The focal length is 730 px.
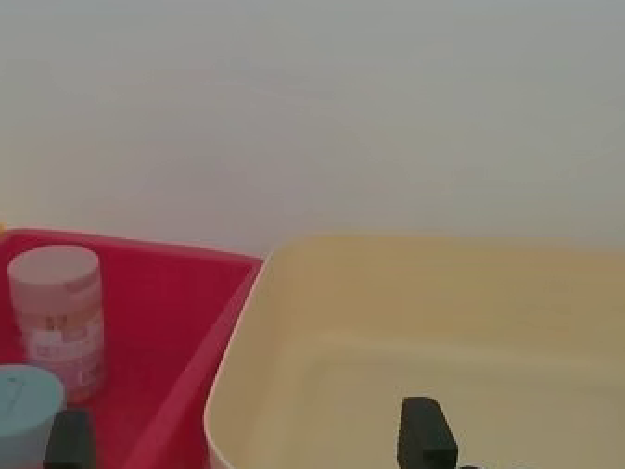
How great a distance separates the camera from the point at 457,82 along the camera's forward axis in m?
0.46

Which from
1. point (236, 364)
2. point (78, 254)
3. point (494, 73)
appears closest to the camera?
point (236, 364)

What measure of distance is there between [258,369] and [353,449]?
6.5 cm

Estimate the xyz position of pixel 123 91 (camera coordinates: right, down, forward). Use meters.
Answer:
(-0.132, -0.100, 0.501)

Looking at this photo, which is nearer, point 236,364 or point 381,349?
point 236,364

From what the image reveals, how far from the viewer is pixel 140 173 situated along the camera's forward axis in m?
0.52

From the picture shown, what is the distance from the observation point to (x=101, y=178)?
1.748 feet

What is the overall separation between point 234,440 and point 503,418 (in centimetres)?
16.6

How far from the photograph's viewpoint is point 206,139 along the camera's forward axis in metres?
0.50

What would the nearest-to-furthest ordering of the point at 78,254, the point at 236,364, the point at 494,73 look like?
the point at 236,364 → the point at 78,254 → the point at 494,73

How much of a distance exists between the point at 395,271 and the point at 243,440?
153 mm

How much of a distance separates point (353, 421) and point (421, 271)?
10.6 centimetres

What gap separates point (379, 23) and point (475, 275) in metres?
0.16

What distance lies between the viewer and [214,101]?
0.49 m

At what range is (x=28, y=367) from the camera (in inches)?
11.35

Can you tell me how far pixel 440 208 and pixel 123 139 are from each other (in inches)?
8.89

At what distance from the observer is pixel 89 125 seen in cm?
51.7

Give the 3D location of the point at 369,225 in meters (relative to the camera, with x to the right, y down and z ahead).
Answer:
(0.038, -0.006, 0.505)

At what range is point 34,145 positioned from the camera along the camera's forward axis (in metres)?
0.53

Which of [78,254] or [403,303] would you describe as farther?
[403,303]

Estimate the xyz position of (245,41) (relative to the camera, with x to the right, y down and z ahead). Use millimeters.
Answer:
(-44, -123, 471)

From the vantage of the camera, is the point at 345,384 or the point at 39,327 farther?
the point at 345,384

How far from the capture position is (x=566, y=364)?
1.543 ft
